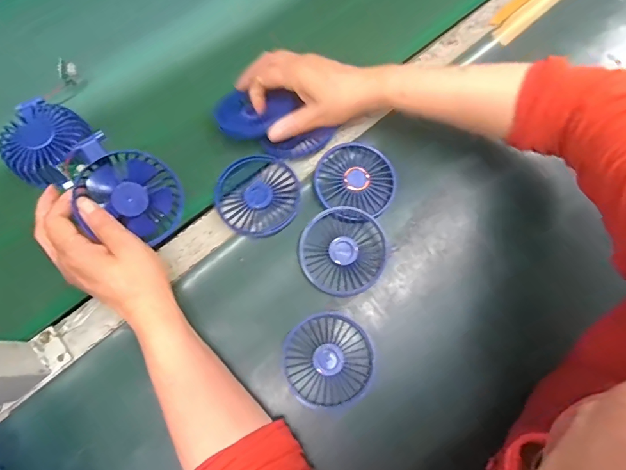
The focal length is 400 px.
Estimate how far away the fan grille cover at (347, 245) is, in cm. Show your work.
Edge pixels: (342, 205), (342, 296)
Actual span ≈ 9.4 cm
Span in the image = 296 - 205 = 91 px
Depth = focal length · actual span / span in the image = 400 · 9.4 / 91 = 41.3 cm
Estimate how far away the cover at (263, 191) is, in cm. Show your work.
Edge pixels: (214, 196), (300, 196)
Actual span ≈ 9.3 cm
Span in the image = 300 - 214 = 86 px
Depth = focal length · actual span / span in the image = 400 · 9.3 / 86 = 43.3 cm
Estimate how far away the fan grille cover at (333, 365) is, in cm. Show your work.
Edge pixels: (327, 312), (327, 407)
Actual span ≈ 9.4 cm
Span in the image = 407 - 312 = 95 px
Depth = focal length · actual span / span in the image = 400 · 9.4 / 95 = 39.6 cm
